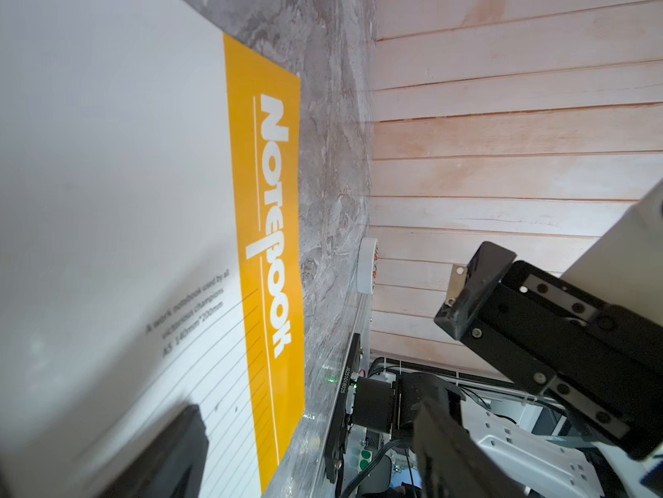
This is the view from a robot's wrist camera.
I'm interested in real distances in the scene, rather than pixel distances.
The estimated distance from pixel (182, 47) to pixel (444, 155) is 53.3 centimeters.
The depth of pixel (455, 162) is 53.8 centimeters.
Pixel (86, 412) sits 5.9 centimeters from the camera.
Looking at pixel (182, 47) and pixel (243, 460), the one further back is pixel (243, 460).
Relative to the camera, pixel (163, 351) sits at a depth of 8.0 centimeters.
